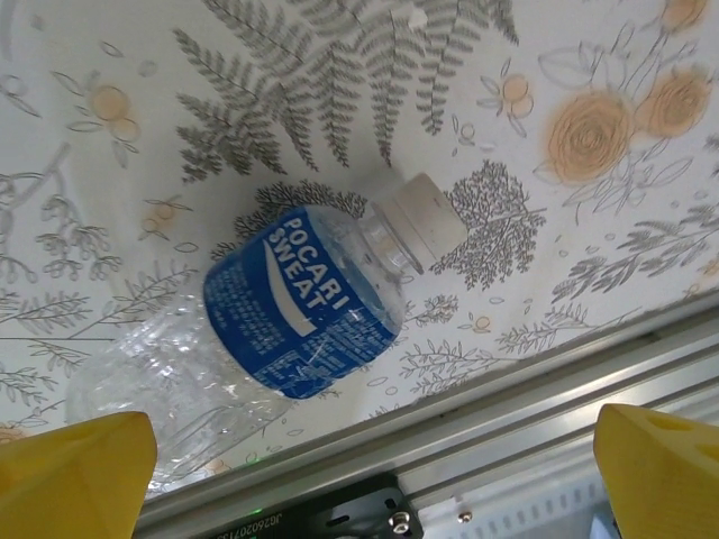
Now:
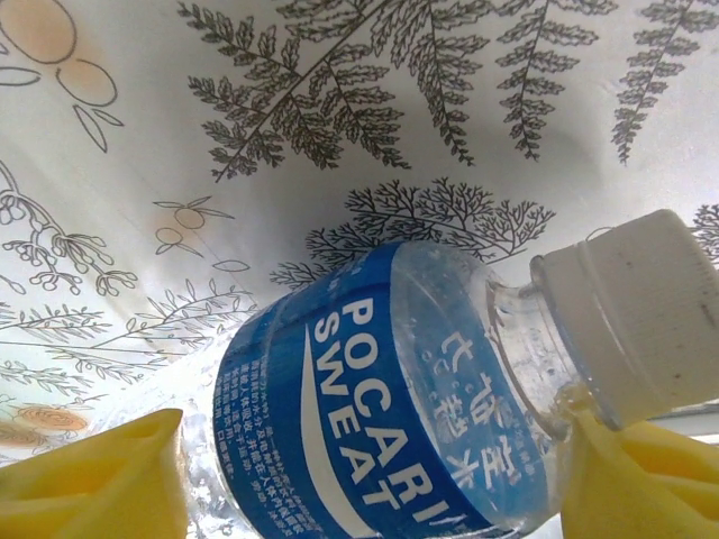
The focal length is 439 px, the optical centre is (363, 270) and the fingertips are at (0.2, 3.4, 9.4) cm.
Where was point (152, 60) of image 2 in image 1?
[160, 118]
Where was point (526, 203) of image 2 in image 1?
[350, 193]
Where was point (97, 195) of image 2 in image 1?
[111, 197]
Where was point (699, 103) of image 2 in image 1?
[412, 137]
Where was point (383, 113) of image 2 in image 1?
[270, 144]
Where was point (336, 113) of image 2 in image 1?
[248, 144]
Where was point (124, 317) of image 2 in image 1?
[104, 300]
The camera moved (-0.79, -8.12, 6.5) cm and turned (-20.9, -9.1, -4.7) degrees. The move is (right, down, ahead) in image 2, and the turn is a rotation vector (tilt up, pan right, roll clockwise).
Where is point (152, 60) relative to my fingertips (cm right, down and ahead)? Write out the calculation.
Match in image 1: (160, 118)
Lens distortion: small
With the camera's turn undone = (160, 118) rotated by (20.9, 9.1, 4.7) degrees = (226, -97)
Disparity in y = -97 − 60 = -157 px
Pixels from centre = -97 − 270 = -367 px
Depth = (focal length × move down − pixels from centre × move ahead) / disparity = (439 × (-8.12) − (-367) × 6.5) / (-157) = (-3564.68 − (-2385.5)) / (-157) = -1179.18 / (-157) = 7.5 cm
Right of the camera = (x − centre x) × depth / focal length = (152 − 363) × 7.5 / 439 = -3.6 cm
Down from the camera = (y − centre y) × depth / focal length = (60 − 270) × 7.5 / 439 = -3.6 cm
From the fingertips = (right, down, depth) − fingertips = (-3.6, -3.6, 7.5) − (0.2, 3.4, 9.4) = (-3.8, -7.0, -1.9) cm
Between the fingers? no
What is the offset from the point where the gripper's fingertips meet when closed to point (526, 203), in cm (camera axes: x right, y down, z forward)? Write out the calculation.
Match in image 1: (350, 193)
Lens distortion: small
With the camera's turn undone = (350, 193) rotated by (20.9, 9.1, 4.7) degrees = (439, 8)
Disparity in y = 8 − 203 = -195 px
Pixels from centre = 8 − 270 = -262 px
Depth = (focal length × move down − pixels from centre × move ahead) / disparity = (439 × (-8.12) − (-262) × 6.5) / (-195) = (-3564.68 − (-1703)) / (-195) = -1861.68 / (-195) = 9.5 cm
Right of the camera = (x − centre x) × depth / focal length = (526 − 363) × 9.5 / 439 = 3.5 cm
Down from the camera = (y − centre y) × depth / focal length = (203 − 270) × 9.5 / 439 = -1.4 cm
From the fingertips = (right, down, depth) − fingertips = (3.5, -1.4, 9.5) − (0.2, 3.4, 9.4) = (3.3, -4.8, 0.1) cm
Between the fingers? no
